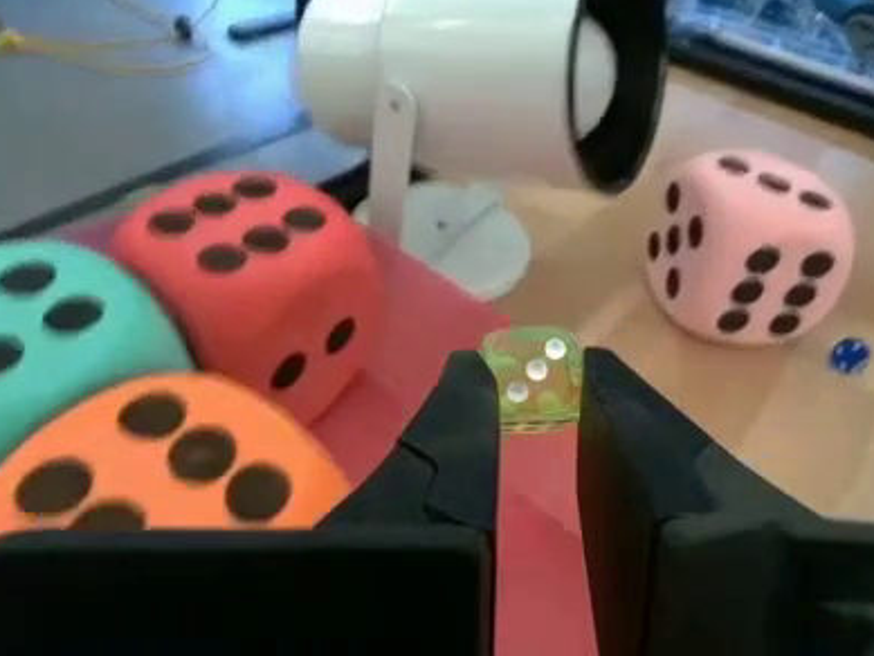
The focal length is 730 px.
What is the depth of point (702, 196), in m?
0.36
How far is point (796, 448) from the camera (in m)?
0.33
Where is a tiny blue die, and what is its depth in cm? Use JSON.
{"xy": [850, 353], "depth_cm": 37.5}
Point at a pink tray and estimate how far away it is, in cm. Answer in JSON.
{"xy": [544, 618], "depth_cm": 24.5}
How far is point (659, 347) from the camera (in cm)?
36.9
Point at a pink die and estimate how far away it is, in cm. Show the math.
Pixel: (749, 241)
Opposite edges: (660, 220), (846, 282)
Size in the image = √((846 − 660)² + (282 − 220)²) = 196 px
Actual size ≈ 9.3 cm
Distance from the camera = focal length × actual size ÷ size in the image = 730 × 9.3 ÷ 196 = 34.6 cm
